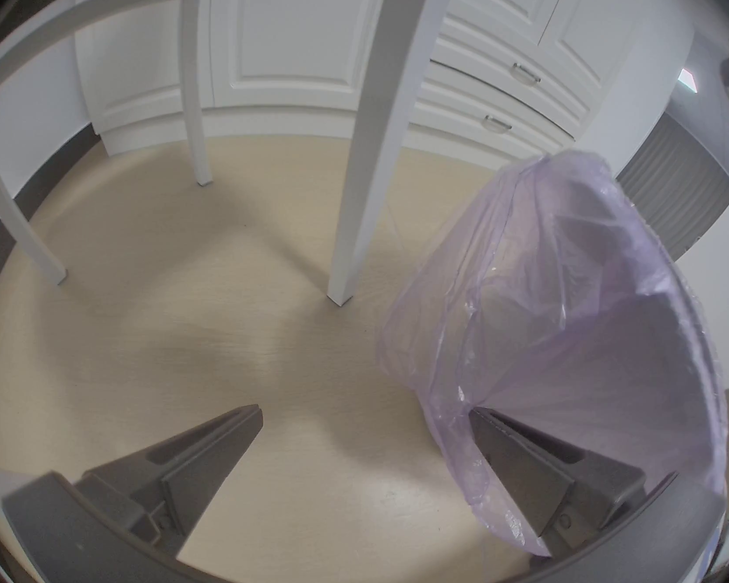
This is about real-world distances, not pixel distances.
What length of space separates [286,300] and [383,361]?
0.139m

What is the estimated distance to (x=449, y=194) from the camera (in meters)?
0.516

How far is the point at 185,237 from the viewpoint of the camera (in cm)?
29.0

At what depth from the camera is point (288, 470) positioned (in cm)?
17.3

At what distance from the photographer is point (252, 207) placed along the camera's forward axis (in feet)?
1.152

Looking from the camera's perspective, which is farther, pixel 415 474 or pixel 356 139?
pixel 415 474

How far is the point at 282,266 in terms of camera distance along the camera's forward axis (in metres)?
0.298

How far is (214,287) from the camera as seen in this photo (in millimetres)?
258

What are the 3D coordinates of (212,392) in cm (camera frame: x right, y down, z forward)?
(-15.7, 10.4, 19.4)

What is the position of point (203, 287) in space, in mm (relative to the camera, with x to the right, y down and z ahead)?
(-207, -7, 255)

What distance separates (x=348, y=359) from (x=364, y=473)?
123 millimetres

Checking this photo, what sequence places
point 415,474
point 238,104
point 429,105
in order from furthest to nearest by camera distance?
1. point 429,105
2. point 238,104
3. point 415,474

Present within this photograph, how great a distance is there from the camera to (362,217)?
0.170 meters

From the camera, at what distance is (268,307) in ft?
0.858

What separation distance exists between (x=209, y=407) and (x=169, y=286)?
0.170 meters

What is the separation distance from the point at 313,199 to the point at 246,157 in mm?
234

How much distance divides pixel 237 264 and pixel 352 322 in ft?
0.577

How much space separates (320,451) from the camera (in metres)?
0.190

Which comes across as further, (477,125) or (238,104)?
(477,125)

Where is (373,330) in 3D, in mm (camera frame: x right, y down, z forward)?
(11, 48, 276)

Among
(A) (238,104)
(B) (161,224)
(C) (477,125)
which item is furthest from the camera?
(C) (477,125)

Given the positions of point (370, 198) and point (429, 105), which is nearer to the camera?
point (370, 198)

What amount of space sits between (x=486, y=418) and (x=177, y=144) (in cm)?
81.3
